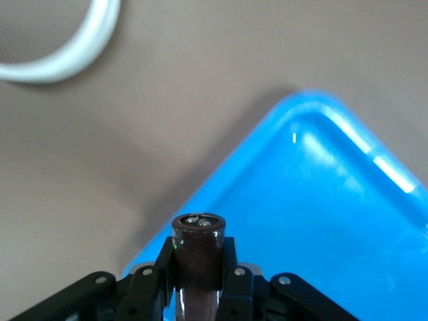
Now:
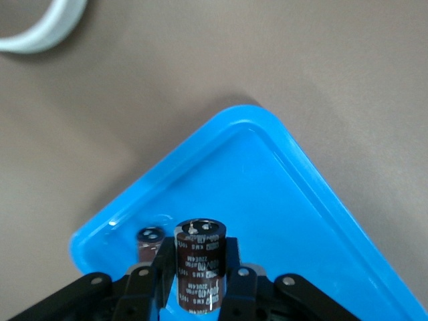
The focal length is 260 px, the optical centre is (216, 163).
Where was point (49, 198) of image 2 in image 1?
[83, 237]
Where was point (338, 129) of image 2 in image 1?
[385, 106]
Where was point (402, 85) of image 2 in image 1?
out of view
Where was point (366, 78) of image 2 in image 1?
[405, 52]
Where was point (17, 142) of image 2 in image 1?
[41, 179]
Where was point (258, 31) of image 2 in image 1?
[297, 22]
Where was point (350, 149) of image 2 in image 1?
[399, 123]
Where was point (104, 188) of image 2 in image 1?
[148, 213]
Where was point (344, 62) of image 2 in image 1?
[383, 40]
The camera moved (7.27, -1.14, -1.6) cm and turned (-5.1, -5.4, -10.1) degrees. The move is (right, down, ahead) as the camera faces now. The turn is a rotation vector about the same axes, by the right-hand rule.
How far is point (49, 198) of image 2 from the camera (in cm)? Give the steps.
Match in image 1: (83, 237)
Lens distortion: small
With the camera's turn undone = (83, 237) rotated by (5.1, 5.4, 10.1) degrees = (106, 189)
Parallax in x = 106 - 49 = 57 px
Pixels from centre = 106 - 216 = -110 px
Depth = (focal length * move right - pixels from centre * move ahead) / parallax = (260 * 7.27 - (-110) * (-1.6)) / 57 = (1890.2 - 176) / 57 = 1714.2 / 57 = 30.1 cm
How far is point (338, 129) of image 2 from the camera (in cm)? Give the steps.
Match in image 1: (385, 106)
Lens distortion: small
With the camera's turn undone = (385, 106) rotated by (5.1, 5.4, 10.1) degrees = (437, 112)
Parallax in x = 437 - 338 = 99 px
Pixels from centre = 437 - 216 = 221 px
Depth = (focal length * move right - pixels from centre * move ahead) / parallax = (260 * 7.27 - 221 * (-1.6)) / 99 = (1890.2 - (-353.6)) / 99 = 2243.8 / 99 = 22.7 cm
